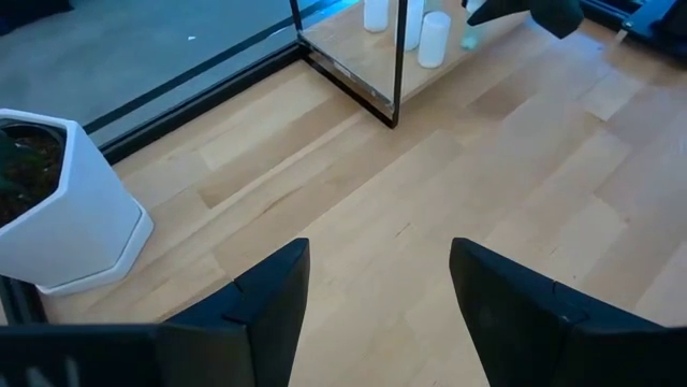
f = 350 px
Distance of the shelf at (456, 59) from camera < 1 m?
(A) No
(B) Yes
B
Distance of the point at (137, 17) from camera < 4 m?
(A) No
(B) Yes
B
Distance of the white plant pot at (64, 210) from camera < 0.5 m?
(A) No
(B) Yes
B
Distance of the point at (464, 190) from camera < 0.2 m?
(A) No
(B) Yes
A
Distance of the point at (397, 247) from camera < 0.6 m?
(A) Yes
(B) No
A
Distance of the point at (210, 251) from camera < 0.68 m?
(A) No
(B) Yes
B
